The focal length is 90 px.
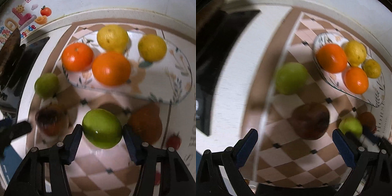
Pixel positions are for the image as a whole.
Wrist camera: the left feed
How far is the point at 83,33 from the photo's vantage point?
238mm

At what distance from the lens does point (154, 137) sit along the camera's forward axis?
0.293ft

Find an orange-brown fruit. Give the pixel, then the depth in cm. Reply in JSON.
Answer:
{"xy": [146, 123], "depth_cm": 9.6}

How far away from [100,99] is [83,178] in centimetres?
17.2

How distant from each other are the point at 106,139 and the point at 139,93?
89mm

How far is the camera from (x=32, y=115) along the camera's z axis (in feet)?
0.687

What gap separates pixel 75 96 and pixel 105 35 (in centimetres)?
13.3

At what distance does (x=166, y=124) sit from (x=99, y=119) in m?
0.125

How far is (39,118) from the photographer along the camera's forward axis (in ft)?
0.403

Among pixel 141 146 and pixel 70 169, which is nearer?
pixel 141 146

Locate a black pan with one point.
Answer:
(5, 60)

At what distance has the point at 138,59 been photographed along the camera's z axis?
0.540 ft

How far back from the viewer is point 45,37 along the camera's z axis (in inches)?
12.31

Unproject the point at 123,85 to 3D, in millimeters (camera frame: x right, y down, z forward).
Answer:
(43, -22, 153)

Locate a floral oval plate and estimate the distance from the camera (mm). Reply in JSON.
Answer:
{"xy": [177, 84], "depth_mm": 128}

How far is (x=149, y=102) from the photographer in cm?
14.8

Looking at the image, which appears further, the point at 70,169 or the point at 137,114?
the point at 70,169

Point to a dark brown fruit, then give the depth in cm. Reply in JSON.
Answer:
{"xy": [50, 119], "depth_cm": 12.6}

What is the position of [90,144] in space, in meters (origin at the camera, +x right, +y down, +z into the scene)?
(-0.014, 0.086, 0.156)

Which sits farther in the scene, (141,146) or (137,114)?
(137,114)

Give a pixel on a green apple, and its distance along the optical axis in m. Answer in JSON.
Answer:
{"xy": [102, 128], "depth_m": 0.100}

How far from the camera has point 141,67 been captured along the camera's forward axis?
0.523 ft
